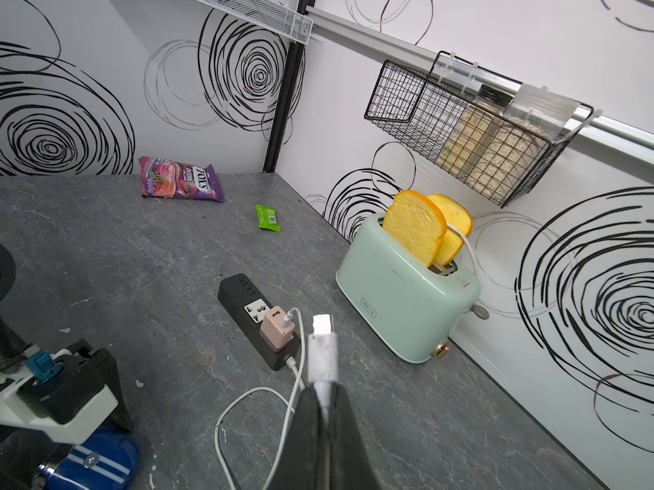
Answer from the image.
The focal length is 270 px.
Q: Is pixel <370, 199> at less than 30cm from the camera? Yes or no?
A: No.
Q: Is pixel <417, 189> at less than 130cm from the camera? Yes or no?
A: Yes.
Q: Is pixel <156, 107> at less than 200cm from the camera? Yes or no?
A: Yes.
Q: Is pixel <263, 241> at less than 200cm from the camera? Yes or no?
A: Yes.
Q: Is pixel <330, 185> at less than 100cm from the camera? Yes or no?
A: Yes.
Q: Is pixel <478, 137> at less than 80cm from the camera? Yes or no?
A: Yes.
